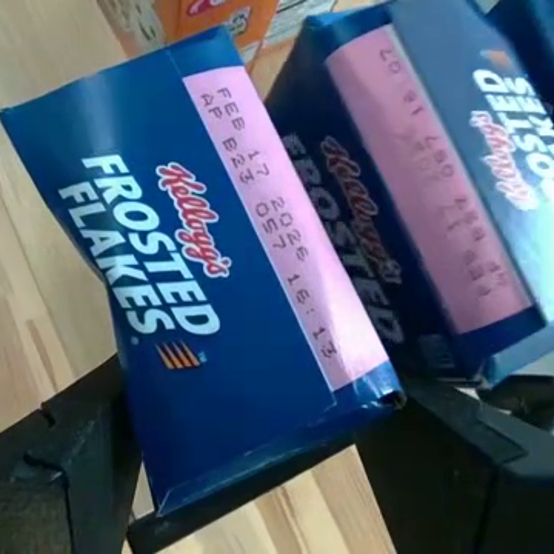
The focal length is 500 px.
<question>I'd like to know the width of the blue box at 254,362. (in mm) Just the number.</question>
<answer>35</answer>
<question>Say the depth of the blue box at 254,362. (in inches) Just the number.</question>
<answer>2.9</answer>
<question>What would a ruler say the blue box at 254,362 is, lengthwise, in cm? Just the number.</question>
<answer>6.6</answer>
